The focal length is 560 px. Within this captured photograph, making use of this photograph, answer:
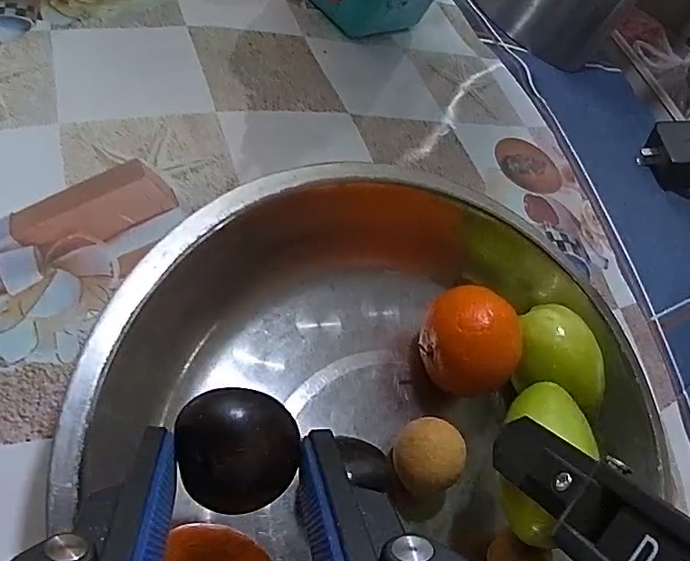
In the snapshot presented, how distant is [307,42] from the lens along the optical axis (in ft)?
0.917

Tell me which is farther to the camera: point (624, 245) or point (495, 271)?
point (624, 245)

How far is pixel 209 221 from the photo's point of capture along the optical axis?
6.43 inches

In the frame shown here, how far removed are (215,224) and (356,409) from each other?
0.266 feet

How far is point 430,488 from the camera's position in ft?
0.566

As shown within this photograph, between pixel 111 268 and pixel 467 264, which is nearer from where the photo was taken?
pixel 111 268

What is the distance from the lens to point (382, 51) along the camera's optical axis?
1.004ft

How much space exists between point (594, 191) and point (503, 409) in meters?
0.189

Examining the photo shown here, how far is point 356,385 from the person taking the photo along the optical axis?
0.197 meters

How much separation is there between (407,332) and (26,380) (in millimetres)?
140

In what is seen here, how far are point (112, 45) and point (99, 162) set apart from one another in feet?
0.234

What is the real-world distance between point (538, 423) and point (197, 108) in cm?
18.2

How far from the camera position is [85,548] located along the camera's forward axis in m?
0.071

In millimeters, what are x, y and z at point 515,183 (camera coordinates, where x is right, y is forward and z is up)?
(96, 294, 53)

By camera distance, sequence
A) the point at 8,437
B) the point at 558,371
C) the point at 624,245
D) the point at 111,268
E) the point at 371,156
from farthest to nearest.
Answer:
the point at 624,245, the point at 371,156, the point at 558,371, the point at 111,268, the point at 8,437

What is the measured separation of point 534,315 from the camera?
0.213m

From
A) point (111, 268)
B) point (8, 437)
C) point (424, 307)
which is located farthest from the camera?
point (424, 307)

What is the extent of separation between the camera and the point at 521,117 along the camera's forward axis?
33.3cm

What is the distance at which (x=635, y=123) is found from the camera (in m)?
0.433

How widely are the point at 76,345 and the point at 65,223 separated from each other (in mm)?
47

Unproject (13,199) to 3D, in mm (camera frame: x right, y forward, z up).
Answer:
(-117, 171, 30)

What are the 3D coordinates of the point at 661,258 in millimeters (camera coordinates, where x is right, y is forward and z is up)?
(222, 341, 16)

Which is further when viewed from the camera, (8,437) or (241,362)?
(241,362)
